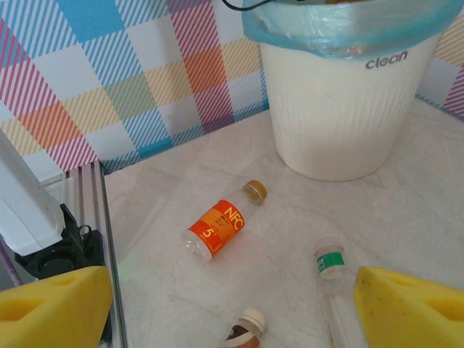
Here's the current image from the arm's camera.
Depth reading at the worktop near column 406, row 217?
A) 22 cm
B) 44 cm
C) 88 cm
B

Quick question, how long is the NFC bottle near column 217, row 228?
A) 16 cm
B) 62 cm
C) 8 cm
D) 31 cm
A

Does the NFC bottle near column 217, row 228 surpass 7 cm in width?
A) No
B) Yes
A

